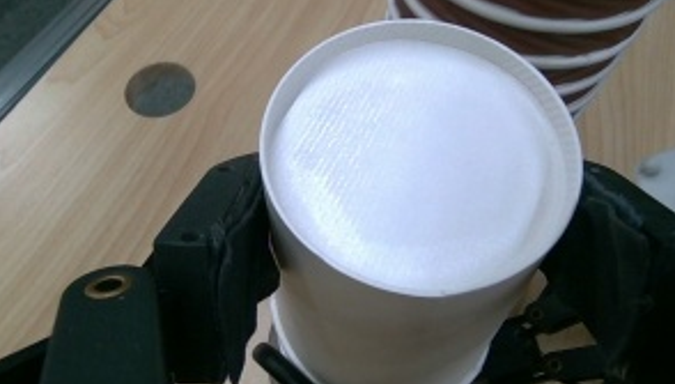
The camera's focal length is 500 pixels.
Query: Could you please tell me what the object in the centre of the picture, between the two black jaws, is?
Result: An upside-down paper cup
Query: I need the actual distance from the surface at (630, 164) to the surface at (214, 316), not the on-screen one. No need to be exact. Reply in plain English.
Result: Measured in 3D, the distance from the surface at (630, 164) to the surface at (214, 316) is 33cm.
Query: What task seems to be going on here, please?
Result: The gripper seems to be stacking or unstacking paper cups.
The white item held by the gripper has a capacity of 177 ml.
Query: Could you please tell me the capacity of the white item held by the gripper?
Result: 177 ml
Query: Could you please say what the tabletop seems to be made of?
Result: It seems to be made of wood or a wood-look laminate.
